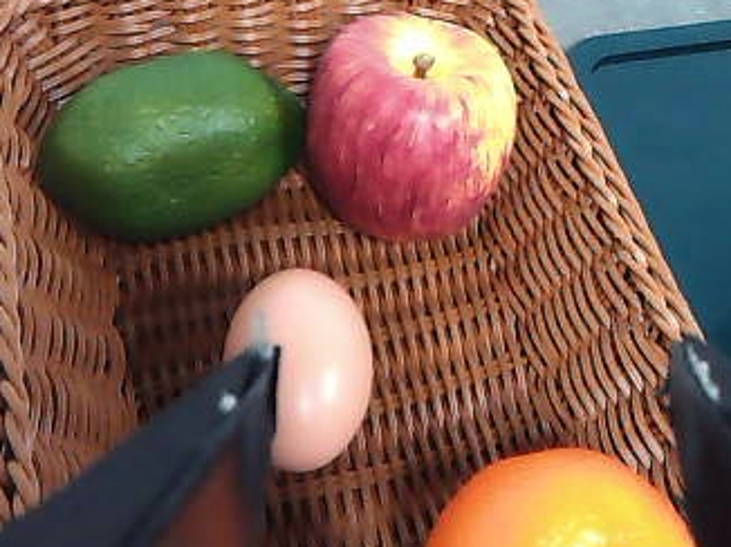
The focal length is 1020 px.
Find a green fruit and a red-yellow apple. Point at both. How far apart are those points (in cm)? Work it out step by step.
Green fruit: pixel (171, 144), depth ≈ 31.5 cm
Red-yellow apple: pixel (415, 99), depth ≈ 31.8 cm
Difference across the image ≈ 7.6 cm
Depth difference = 31.8 − 31.5 = 0.3 cm
Straight-line distance = √(difference across the image² + depth difference²) = √(7.6² + 0.3²) = 7.6 cm
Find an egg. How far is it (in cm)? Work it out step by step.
Pixel: (301, 312)
Edge pixels: (265, 278), (344, 447)
Span in pixels = √((344 − 265)² + (447 − 278)²) = 187 px
Actual span ≈ 5.5 cm
Depth = focal length × actual span ÷ span in pixels = 1020 × 5.5 ÷ 187 = 30.0 cm
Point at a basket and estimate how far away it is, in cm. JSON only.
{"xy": [525, 330], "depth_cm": 35.4}
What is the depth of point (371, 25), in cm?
33.8
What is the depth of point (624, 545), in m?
0.26
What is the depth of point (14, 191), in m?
0.30
